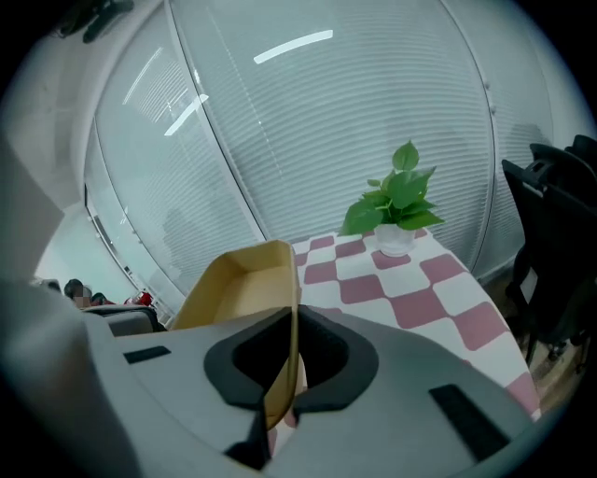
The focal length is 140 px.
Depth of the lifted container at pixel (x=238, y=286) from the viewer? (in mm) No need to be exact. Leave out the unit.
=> 167
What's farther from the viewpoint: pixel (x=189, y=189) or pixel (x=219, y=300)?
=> pixel (x=189, y=189)
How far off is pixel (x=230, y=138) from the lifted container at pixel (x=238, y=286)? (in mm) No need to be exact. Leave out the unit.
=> 501
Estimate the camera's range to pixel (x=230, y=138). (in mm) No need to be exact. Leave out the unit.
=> 412
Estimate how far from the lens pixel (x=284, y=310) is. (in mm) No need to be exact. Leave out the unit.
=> 98
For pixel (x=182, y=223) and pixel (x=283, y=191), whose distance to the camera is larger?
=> pixel (x=182, y=223)
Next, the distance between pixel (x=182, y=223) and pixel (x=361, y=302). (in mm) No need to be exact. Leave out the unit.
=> 853
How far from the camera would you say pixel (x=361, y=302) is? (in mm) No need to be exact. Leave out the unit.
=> 234
